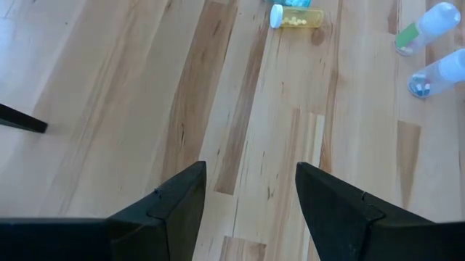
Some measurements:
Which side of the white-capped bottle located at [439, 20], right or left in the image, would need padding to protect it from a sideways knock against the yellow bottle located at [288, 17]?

left

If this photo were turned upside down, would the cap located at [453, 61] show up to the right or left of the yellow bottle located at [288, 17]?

left

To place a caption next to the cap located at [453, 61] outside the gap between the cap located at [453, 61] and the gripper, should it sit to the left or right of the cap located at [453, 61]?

right

